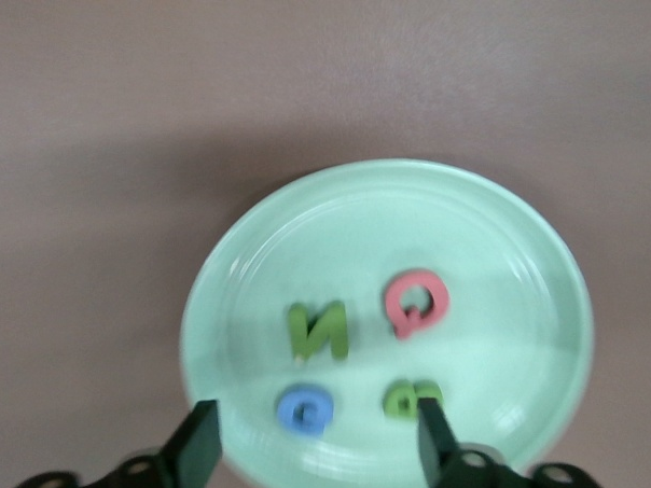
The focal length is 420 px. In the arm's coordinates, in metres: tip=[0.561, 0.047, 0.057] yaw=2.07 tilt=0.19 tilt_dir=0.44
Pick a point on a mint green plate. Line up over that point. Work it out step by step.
Mint green plate: at (329, 237)
Spot straight below the gripper: (324, 341)
Error right in the picture: about 0.003 m
Error up in the picture: about 0.055 m
Picture right, in the arm's axes = (cos(yaw), sin(yaw)) = (cos(2.07), sin(2.07)) = (-0.479, 0.878)
Picture up, in the arm's axes = (-sin(yaw), cos(yaw)) = (-0.878, -0.479)
Move = error right * picture right + error up * picture up = 0.003 * (-0.479, 0.878) + 0.055 * (-0.878, -0.479) = (-0.050, -0.024) m
Target = tip + move = (0.561, 0.047) + (-0.050, -0.024) = (0.511, 0.023) m
Length of the move = sqrt((-0.050)^2 + (-0.024)^2) = 0.055 m
Lined up to begin with (within 0.02 m)? 0.055 >= 0.02, so no
